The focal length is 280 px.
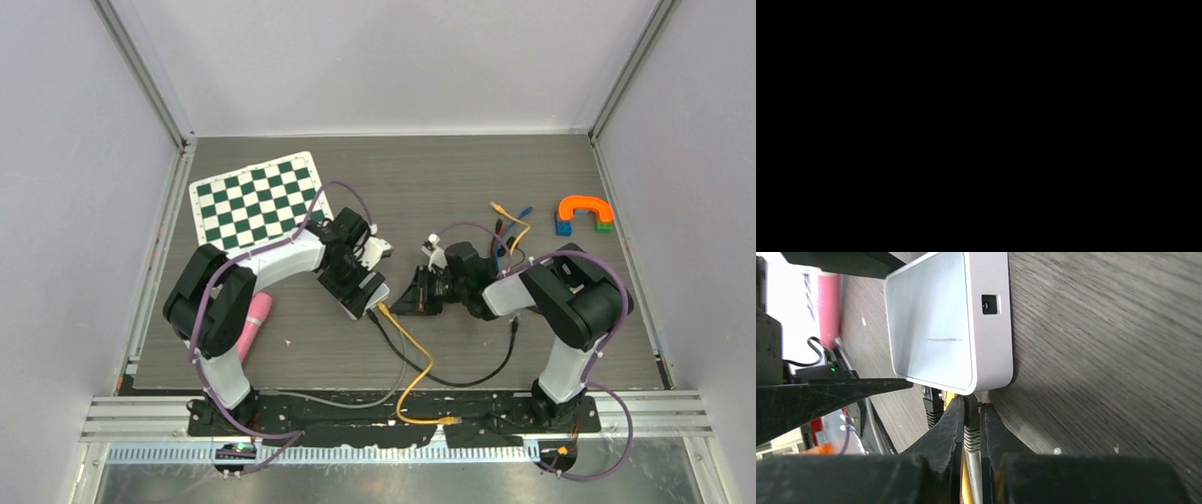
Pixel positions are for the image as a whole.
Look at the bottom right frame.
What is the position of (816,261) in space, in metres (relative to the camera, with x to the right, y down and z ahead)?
(-0.098, -0.071, 0.170)

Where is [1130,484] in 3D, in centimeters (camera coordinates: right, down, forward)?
(1.7, 1.2, 3.2)

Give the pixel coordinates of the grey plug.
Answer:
[970, 436]

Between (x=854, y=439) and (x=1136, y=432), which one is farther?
(x=854, y=439)

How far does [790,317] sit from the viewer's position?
2.117 ft

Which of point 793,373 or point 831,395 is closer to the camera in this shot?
point 831,395

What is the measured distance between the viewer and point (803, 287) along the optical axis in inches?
24.87

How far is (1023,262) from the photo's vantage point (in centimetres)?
12.1

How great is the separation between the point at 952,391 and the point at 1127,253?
0.302ft

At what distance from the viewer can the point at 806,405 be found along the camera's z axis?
12.7cm

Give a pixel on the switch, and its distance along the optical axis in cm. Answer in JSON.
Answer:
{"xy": [943, 315], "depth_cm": 13.6}

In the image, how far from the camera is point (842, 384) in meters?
0.147

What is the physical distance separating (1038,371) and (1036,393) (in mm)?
11

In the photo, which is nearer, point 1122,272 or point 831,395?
point 1122,272

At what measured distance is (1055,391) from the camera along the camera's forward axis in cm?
12.2

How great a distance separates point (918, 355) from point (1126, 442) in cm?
11.6

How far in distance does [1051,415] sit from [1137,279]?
0.064m

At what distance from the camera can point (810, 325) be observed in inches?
26.97

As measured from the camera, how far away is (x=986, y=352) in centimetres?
12.4
